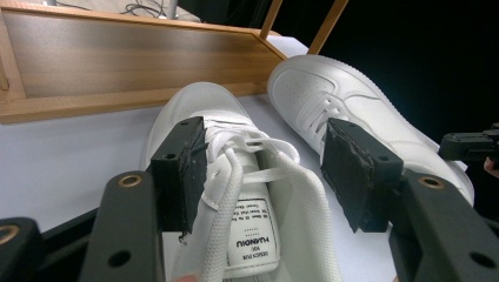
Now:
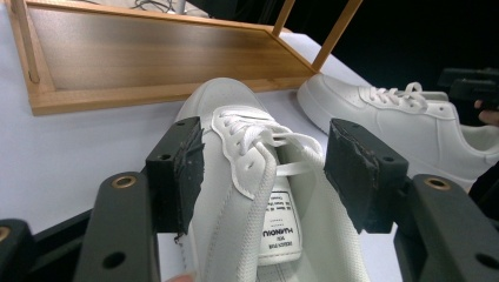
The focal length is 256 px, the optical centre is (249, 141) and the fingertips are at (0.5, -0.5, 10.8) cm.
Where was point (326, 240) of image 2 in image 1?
[302, 249]
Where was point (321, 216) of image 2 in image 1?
[298, 224]
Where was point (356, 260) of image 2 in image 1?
[330, 270]
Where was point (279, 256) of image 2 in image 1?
[254, 267]
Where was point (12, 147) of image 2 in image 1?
out of view
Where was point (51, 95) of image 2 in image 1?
[21, 103]
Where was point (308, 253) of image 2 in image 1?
[287, 262]
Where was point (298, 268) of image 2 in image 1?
[276, 278]
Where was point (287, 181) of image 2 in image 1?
[266, 188]
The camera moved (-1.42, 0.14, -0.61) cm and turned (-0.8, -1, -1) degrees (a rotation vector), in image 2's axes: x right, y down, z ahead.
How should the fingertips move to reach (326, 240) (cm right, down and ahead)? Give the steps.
Same point in image 1: (302, 249)
Lens distortion: small
Without the rotation = (302, 249) rotated by (0.8, 1, 1) degrees = (304, 246)
Disparity in x = 304 − 326 = -22 px
Pixels from centre = 304 − 249 = 55 px
Depth = (focal length × move right − pixels from centre × move ahead) ÷ disparity = (256 × (-1.42) − 55 × (-0.61)) ÷ (-22) = (-363.52 − (-33.55)) ÷ (-22) = -329.97 ÷ (-22) = 15.0 cm
Right of the camera = (x − centre x) × depth ÷ focal length = (326 − 249) × 15.0 ÷ 256 = 4.5 cm
Down from the camera = (y − centre y) × depth ÷ focal length = (240 − 141) × 15.0 ÷ 256 = 5.8 cm
Offset = (right, down, depth) − fingertips = (4.5, 5.8, 15.0) − (0.5, -0.5, 10.8) = (4.0, 6.3, 4.2) cm
Between the fingers? no
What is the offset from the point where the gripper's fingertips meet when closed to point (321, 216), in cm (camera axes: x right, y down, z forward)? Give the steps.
Same point in image 1: (298, 224)
Lens distortion: small
Without the rotation = (298, 224) rotated by (0.8, 1, 1) degrees = (301, 221)
Disparity in x = 301 − 321 = -20 px
Pixels from centre = 301 − 249 = 52 px
Depth = (focal length × move right − pixels from centre × move ahead) ÷ disparity = (256 × (-1.42) − 52 × (-0.61)) ÷ (-20) = (-363.52 − (-31.72)) ÷ (-20) = -331.8 ÷ (-20) = 16.6 cm
Right of the camera = (x − centre x) × depth ÷ focal length = (321 − 249) × 16.6 ÷ 256 = 4.7 cm
Down from the camera = (y − centre y) × depth ÷ focal length = (216 − 141) × 16.6 ÷ 256 = 4.9 cm
Offset = (right, down, depth) − fingertips = (4.7, 4.9, 16.6) − (0.5, -0.5, 10.8) = (4.2, 5.4, 5.8) cm
Between the fingers? no
